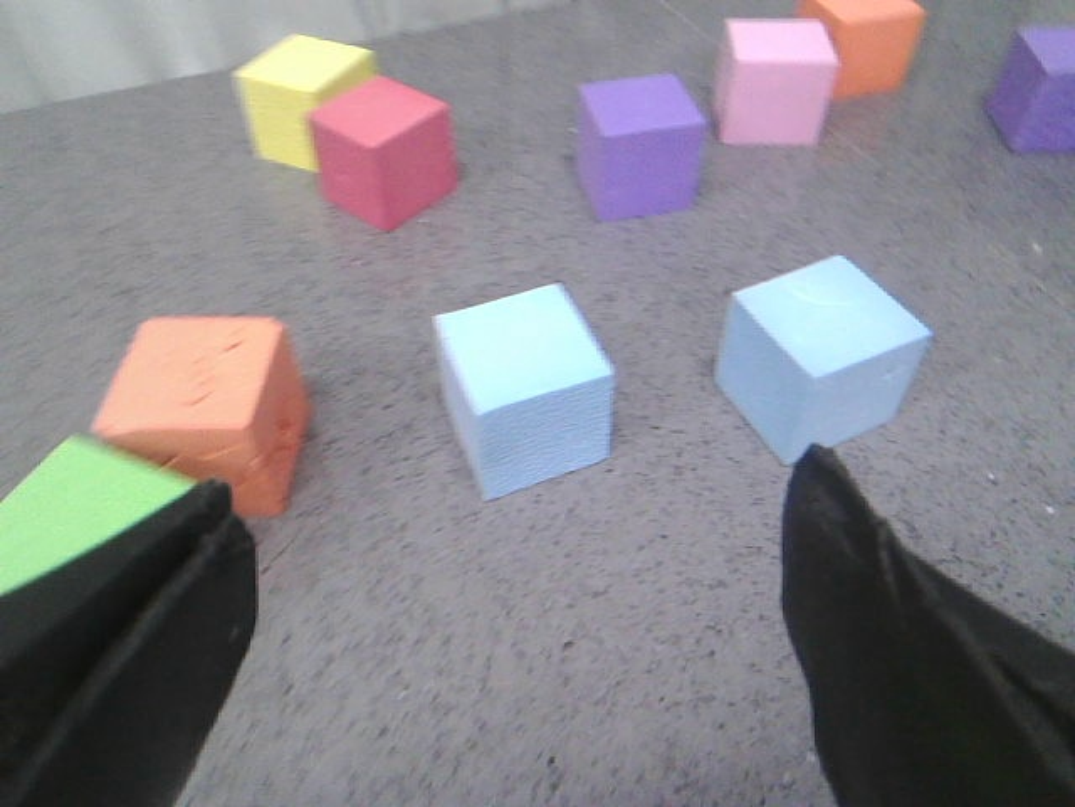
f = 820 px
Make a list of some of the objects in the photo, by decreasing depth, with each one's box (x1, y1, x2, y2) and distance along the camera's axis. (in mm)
1. orange cube: [798, 0, 926, 98], 568 mm
2. pink cube: [714, 18, 840, 145], 521 mm
3. purple cube: [986, 25, 1075, 153], 519 mm
4. yellow cube: [233, 35, 378, 171], 508 mm
5. purple cube: [576, 74, 705, 220], 463 mm
6. pink cube: [309, 77, 459, 230], 462 mm
7. light blue cube: [716, 257, 932, 464], 339 mm
8. light blue cube: [433, 284, 615, 499], 330 mm
9. orange cube: [92, 316, 311, 516], 325 mm
10. green cube: [0, 435, 195, 595], 296 mm

